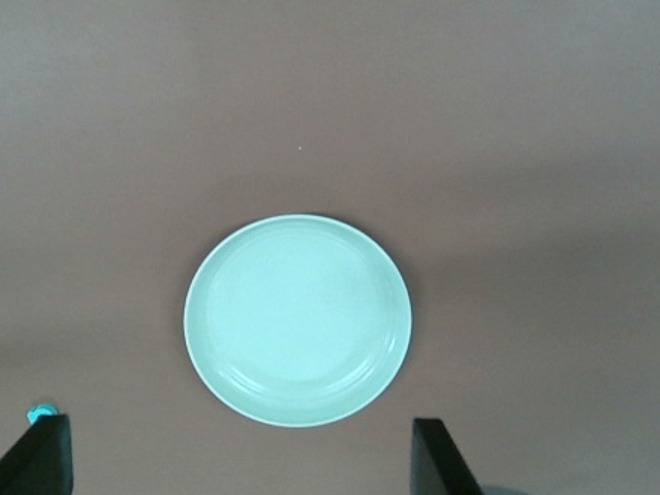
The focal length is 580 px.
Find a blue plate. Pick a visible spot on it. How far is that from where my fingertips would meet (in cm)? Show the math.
Where the fingertips would meet: pixel (247, 431), depth: about 16.4 cm
Blue plate: pixel (297, 306), depth: about 52.4 cm
Forward = object depth - fingertip depth = 52.4 - 16.4 = 36.0 cm
Right of the fingertips: about 2.2 cm
Down from the fingertips: about 1.9 cm
Distance = sqrt(forward^2 + right^2 + down^2) = sqrt(36.0^2 + 2.2^2 + 1.9^2) = 36.1 cm
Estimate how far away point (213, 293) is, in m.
0.52
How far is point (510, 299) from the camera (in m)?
0.52
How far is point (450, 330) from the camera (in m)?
0.53
